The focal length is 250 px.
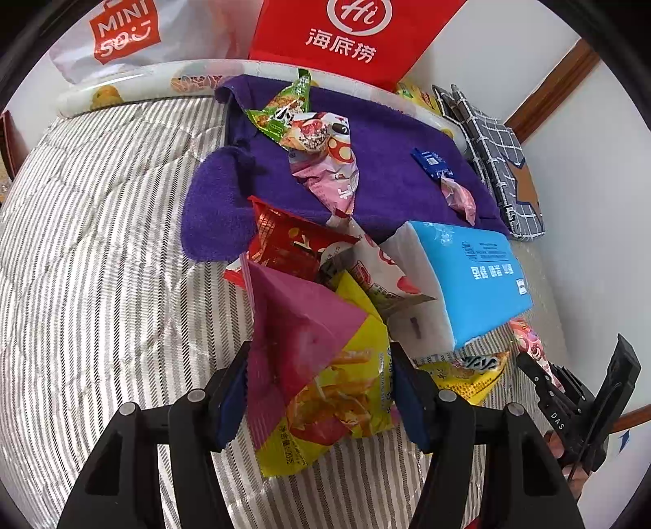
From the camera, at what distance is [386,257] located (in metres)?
0.119

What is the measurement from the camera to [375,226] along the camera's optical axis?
0.542 feet

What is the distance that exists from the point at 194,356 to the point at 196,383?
1.6 cm

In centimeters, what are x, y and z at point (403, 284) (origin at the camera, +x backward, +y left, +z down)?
(-11.5, -3.9, 0.1)

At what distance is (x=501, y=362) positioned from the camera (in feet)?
0.427

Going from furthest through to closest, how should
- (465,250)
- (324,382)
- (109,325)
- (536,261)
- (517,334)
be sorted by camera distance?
1. (536,261)
2. (517,334)
3. (465,250)
4. (109,325)
5. (324,382)

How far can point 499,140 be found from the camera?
1.280ft

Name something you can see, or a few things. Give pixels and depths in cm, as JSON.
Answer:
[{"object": "purple towel", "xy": [391, 171], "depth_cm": 25.7}, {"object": "pink packet", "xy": [338, 179], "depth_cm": 17.7}, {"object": "red packet", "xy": [293, 240], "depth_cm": 11.8}, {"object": "magenta-and-yellow chip bag", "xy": [322, 358], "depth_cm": 8.7}]

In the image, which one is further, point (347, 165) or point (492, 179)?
point (492, 179)

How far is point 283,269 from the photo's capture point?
12.3 cm

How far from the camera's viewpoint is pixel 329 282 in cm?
12.6

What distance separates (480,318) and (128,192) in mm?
274

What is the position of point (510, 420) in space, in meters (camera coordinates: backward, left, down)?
(-0.054, -0.061, 0.044)

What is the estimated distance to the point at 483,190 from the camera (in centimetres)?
27.9

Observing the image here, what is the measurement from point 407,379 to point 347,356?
2.4 centimetres

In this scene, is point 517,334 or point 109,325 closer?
point 109,325

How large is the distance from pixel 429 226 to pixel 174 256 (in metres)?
0.170

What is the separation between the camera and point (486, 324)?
140mm
